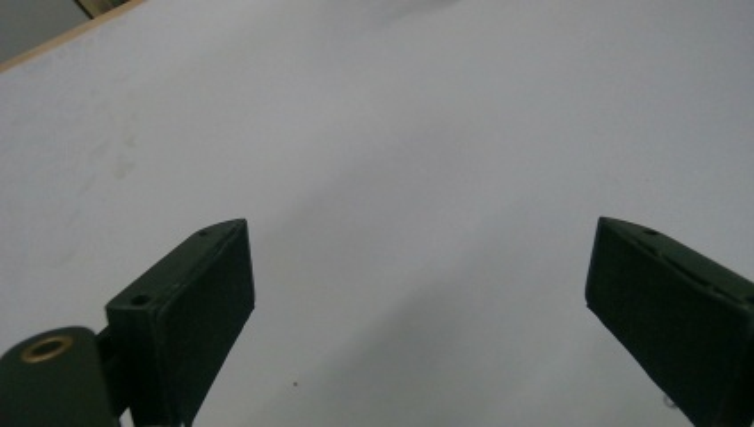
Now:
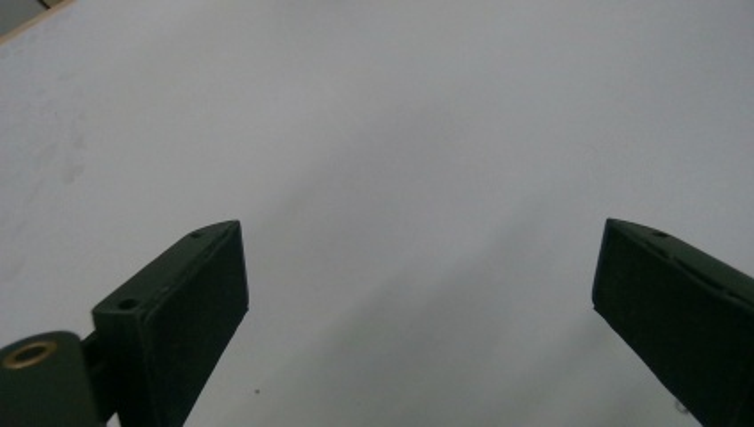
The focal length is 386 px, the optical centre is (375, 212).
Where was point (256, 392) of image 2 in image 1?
[294, 386]
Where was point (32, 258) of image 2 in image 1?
[83, 246]
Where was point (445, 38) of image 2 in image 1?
[482, 71]
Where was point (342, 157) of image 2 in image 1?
[381, 174]
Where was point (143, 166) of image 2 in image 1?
[190, 168]
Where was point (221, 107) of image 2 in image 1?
[267, 119]
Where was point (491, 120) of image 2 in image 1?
[523, 150]
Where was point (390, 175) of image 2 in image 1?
[426, 194]
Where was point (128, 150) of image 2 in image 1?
[177, 152]
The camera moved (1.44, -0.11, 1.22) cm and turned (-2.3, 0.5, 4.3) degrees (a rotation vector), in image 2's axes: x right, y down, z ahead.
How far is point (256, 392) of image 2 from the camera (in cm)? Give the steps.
Same point in image 1: (294, 386)
Lens distortion: small
Without the rotation = (294, 386) rotated by (2.3, -0.5, -4.3) degrees = (304, 374)
Disparity in x = 304 - 256 = 48 px
Pixels from centre = 304 - 375 = -71 px
Depth = (focal length * move right - pixels from centre * move ahead) / disparity = (386 * 1.44 - (-71) * 1.22) / 48 = (555.84 - (-86.62)) / 48 = 642.46 / 48 = 13.4 cm
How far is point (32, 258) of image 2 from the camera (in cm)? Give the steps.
Same point in image 1: (83, 246)
Lens distortion: small
Without the rotation = (83, 246) rotated by (2.3, -0.5, -4.3) degrees = (82, 253)
Disparity in x = 82 - 32 = 50 px
Pixels from centre = 82 - 375 = -293 px
Depth = (focal length * move right - pixels from centre * move ahead) / disparity = (386 * 1.44 - (-293) * 1.22) / 50 = (555.84 - (-357.46)) / 50 = 913.3 / 50 = 18.3 cm
